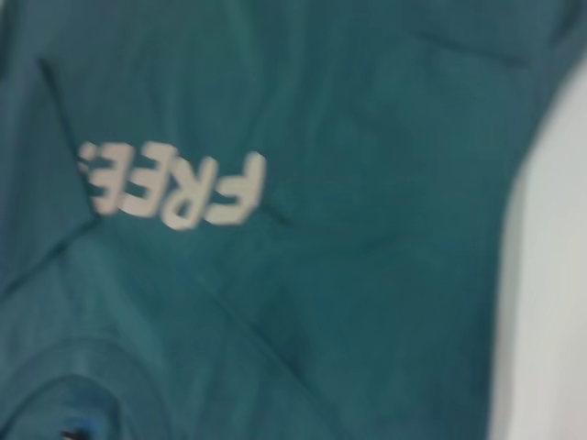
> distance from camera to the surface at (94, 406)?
Approx. 0.351 m.
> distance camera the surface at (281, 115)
Approx. 0.353 m.
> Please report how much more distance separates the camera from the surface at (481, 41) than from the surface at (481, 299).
Approx. 0.042 m.
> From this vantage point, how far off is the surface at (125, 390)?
Approx. 0.344 m.
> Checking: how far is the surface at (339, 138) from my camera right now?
Approx. 0.328 m.
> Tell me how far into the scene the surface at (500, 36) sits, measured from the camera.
Approx. 0.306 m.
